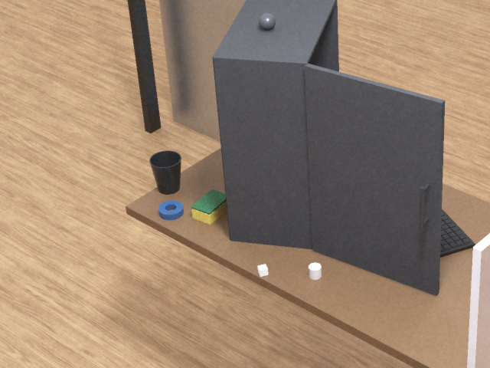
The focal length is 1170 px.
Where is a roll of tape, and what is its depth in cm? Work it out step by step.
Pixel: (171, 206)
Edge pixels: (158, 212), (183, 208)
Size in the image = √((183 - 158)² + (212 - 208)²) = 25 px
Physical size ≈ 7.0 cm
Distance from the camera = focal length × physical size / size in the image = 1170 × 7.0 / 25 = 327.6 cm
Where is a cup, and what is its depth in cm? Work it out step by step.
Pixel: (166, 171)
Edge pixels: (165, 150), (165, 194)
Size in the image = 194 - 150 = 44 px
Physical size ≈ 12.6 cm
Distance from the camera = focal length × physical size / size in the image = 1170 × 12.6 / 44 = 335.0 cm
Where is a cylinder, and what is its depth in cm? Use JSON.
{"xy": [315, 271], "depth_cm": 295.8}
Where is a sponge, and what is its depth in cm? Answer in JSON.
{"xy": [210, 207], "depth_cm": 320.2}
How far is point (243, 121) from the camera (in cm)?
290.9
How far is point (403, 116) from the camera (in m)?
2.66
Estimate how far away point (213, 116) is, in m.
4.84
